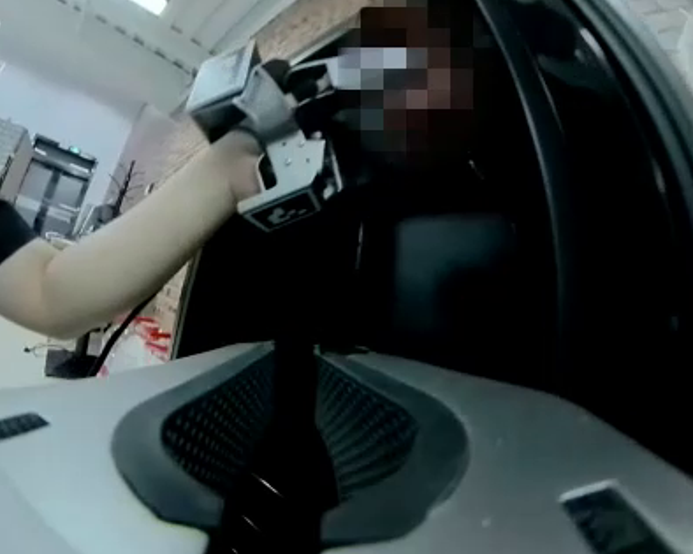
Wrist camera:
depth reading for pixel column 204, row 21	56.0 inches
depth reading for pixel column 166, row 20	51.8 inches
depth reading for pixel column 459, row 408	2.7 inches
